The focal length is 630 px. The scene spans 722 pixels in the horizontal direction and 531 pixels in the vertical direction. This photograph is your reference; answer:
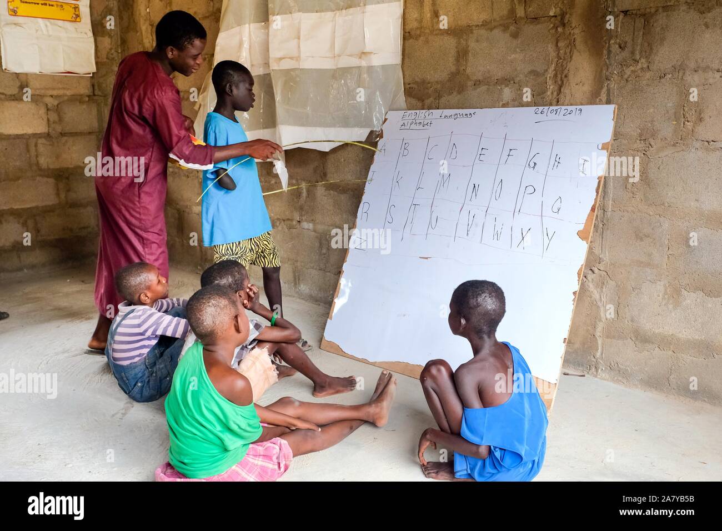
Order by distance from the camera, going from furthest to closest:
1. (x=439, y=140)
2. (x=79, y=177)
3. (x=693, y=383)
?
1. (x=79, y=177)
2. (x=439, y=140)
3. (x=693, y=383)

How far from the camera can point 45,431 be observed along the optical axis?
2.59 m

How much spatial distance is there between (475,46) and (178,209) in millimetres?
2839

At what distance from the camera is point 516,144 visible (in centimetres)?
300

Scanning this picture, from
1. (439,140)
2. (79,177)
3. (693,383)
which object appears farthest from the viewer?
(79,177)

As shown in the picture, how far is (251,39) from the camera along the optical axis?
12.9ft

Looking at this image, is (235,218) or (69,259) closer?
(235,218)

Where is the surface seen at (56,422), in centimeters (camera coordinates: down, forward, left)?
(66, 267, 128)

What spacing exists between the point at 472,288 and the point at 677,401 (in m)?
1.32

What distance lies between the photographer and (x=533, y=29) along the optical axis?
297cm

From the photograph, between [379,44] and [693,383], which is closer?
[693,383]

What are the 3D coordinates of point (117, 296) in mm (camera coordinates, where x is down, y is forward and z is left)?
(162, 3262, 1254)

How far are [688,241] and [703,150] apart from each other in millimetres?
381

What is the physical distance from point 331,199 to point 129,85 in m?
1.42

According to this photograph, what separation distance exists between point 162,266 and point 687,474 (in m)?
2.48

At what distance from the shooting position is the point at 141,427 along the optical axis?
8.57ft

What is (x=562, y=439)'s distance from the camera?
8.12ft

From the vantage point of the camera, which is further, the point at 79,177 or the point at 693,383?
the point at 79,177

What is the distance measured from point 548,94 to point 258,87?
6.08 ft

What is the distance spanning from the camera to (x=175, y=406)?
1.98m

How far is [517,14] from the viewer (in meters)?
3.02

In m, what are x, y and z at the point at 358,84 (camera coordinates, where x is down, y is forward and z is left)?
(-1.02, 3.56, 0.01)

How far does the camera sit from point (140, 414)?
274cm
